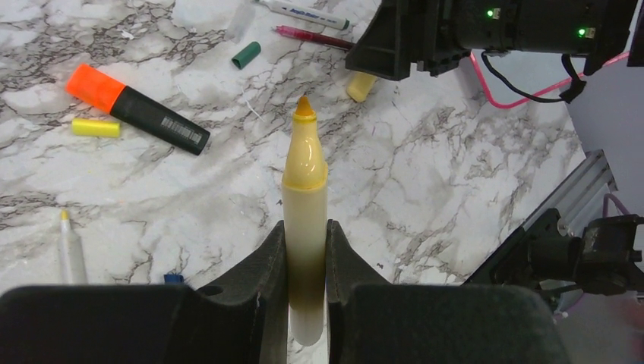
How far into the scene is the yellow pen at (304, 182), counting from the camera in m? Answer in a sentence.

I'd say 0.099m.

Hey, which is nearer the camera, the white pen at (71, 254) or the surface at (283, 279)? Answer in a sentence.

It looks like the surface at (283, 279) is nearer.

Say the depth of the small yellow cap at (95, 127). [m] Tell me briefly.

0.250m or so.

